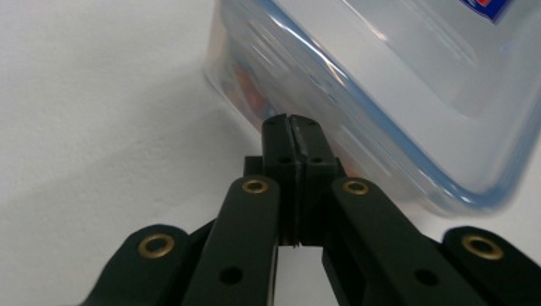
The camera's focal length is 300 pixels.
how far past pixel (171,275) is pixel (4,105), depth-wise
Roughly is fine.
0.06 m
how far past pixel (44,42) is pixel (529,217), depth-wise
Roughly is fine.
0.06 m
how far past pixel (44,41) is pixel (449,92), depth-wise
Roughly is fine.
0.08 m
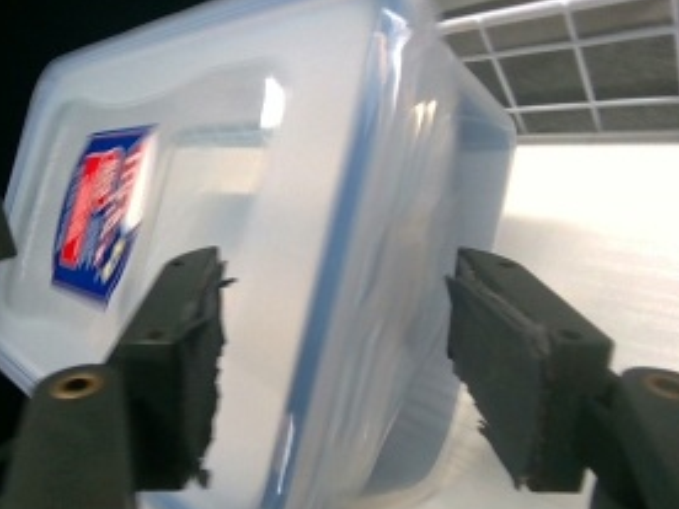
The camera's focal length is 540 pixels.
how far past pixel (638,338) is pixel (596,65), depth-wise
Roughly is fine.
0.02 m
how far past pixel (72,394) is pixel (603,308), depth-wise
Roughly is fine.
0.09 m
how far past pixel (495,431) is pixel (618,224), depth-wise
Roughly is fine.
0.08 m
